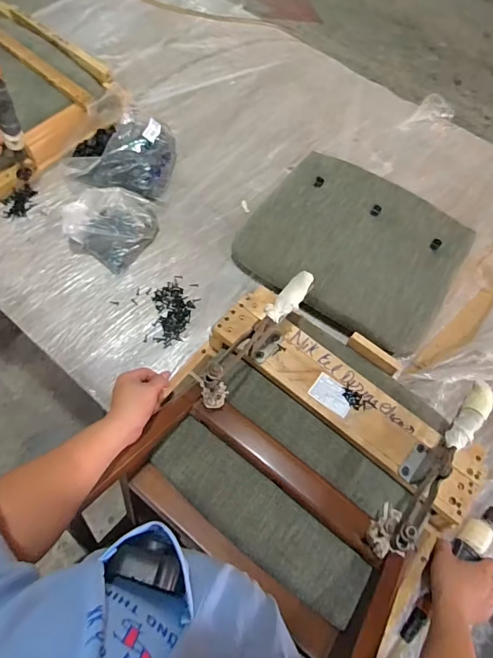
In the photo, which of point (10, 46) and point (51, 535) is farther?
point (10, 46)

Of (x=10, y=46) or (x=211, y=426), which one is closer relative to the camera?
(x=211, y=426)

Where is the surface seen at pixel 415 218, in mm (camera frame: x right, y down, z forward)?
(376, -246, 932)

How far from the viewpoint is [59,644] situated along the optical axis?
204mm

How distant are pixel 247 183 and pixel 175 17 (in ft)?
2.64

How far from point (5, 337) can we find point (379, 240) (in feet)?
4.56

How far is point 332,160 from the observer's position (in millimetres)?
997

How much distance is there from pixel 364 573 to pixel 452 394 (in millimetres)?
383

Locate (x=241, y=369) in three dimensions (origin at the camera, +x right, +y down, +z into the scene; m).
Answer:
(-0.009, 0.070, 0.726)

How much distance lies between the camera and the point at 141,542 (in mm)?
303

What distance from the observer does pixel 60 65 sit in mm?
1047

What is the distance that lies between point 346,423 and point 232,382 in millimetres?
203

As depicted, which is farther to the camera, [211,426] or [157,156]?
[157,156]

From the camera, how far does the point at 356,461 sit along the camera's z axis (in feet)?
2.21

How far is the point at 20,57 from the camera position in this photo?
3.318ft

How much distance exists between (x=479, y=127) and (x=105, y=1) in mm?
1907

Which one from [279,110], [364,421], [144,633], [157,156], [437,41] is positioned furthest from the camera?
[437,41]

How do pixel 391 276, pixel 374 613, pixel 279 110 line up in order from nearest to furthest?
1. pixel 374 613
2. pixel 391 276
3. pixel 279 110

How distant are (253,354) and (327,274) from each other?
24.9 cm

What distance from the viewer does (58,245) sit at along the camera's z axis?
923mm

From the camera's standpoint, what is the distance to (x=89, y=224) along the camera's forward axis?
86.0cm

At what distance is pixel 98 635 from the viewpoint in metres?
0.21

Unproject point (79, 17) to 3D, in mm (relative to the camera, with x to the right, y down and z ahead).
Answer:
(-525, -975, 1312)
